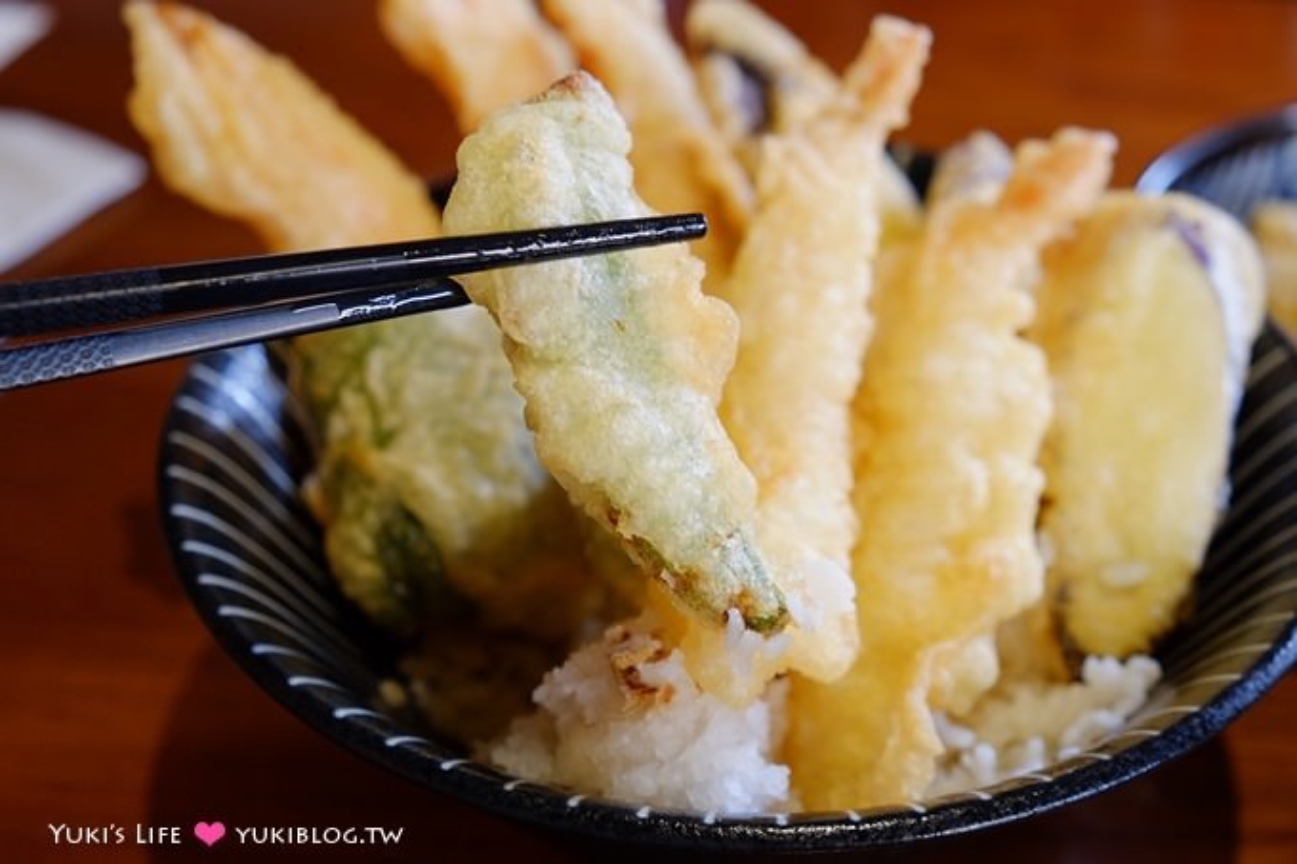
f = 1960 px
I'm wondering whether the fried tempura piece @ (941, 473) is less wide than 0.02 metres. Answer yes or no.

no

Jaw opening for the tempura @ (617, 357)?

0.034 metres

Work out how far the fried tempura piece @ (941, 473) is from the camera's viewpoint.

0.357 metres

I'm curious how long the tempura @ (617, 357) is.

0.087 metres

